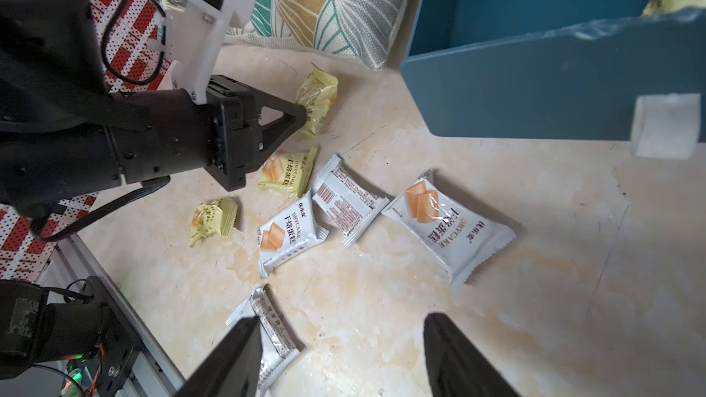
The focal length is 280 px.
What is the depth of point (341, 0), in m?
0.219
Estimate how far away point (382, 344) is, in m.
0.217
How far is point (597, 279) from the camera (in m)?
0.172
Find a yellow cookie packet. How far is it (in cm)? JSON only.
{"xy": [214, 214], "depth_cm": 32.8}
